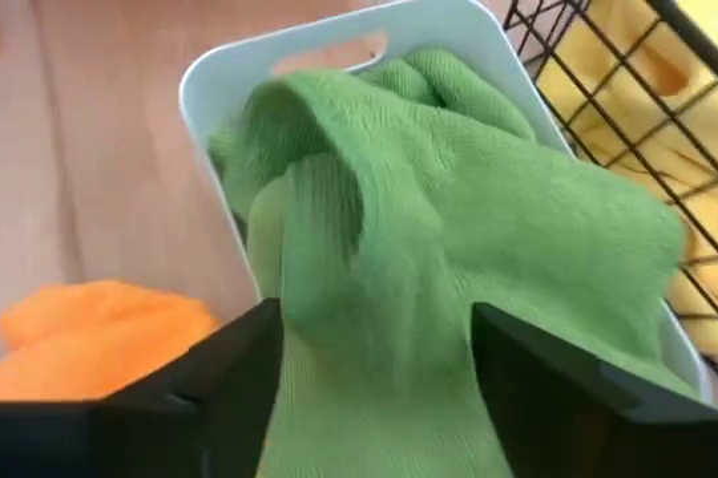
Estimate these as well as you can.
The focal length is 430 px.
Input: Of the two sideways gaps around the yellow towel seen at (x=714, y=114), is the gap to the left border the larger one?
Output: yes
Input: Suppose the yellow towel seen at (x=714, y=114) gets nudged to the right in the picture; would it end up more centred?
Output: no
